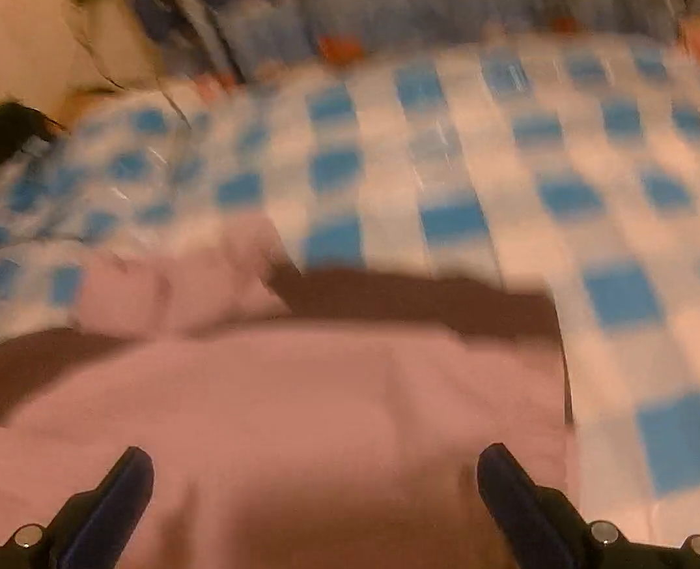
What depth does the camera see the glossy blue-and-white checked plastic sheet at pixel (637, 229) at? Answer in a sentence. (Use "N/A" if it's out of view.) The z-distance from the camera to the glossy blue-and-white checked plastic sheet at pixel (637, 229) is 27.8 centimetres.
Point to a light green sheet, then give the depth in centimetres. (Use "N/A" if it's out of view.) N/A
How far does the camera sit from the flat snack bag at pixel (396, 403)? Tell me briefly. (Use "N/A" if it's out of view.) N/A
